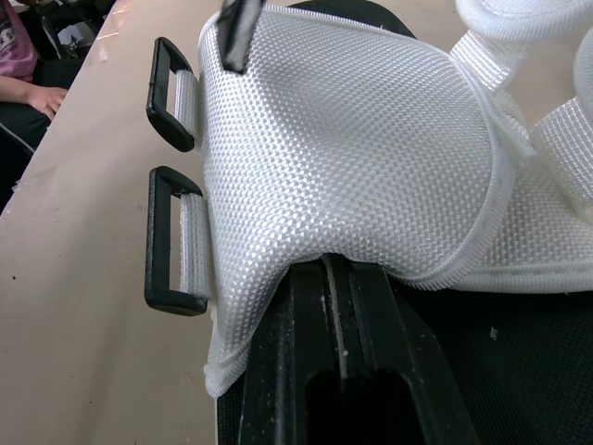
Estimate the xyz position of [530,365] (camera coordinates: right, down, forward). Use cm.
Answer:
(5.5, 3.3, 8.5)

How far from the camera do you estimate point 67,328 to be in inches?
5.22

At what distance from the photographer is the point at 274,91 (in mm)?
89

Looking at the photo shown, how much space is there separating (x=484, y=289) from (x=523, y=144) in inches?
2.11

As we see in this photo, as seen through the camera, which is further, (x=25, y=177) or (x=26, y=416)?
(x=25, y=177)

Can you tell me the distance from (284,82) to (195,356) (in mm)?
86

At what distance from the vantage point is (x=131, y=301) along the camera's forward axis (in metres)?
0.14

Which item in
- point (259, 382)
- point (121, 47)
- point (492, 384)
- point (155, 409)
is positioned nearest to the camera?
point (259, 382)

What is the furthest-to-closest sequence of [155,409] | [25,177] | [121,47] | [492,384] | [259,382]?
[121,47] > [25,177] > [155,409] > [492,384] > [259,382]

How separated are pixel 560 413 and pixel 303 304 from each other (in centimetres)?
6.0

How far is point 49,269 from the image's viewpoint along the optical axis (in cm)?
15.7

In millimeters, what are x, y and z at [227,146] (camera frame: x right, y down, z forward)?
(-17, -19, 90)

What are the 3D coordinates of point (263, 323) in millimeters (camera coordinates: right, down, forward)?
(-6, 18, 68)

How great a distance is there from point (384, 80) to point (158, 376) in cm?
11.2

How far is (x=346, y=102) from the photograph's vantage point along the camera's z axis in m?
0.09

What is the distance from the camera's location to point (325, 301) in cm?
6.4

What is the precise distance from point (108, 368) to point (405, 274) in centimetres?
10.1

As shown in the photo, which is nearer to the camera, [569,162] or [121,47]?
[569,162]

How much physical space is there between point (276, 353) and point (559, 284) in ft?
0.25

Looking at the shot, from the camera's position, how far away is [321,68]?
0.327 feet

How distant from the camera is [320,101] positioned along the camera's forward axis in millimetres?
91

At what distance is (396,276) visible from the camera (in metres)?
0.08
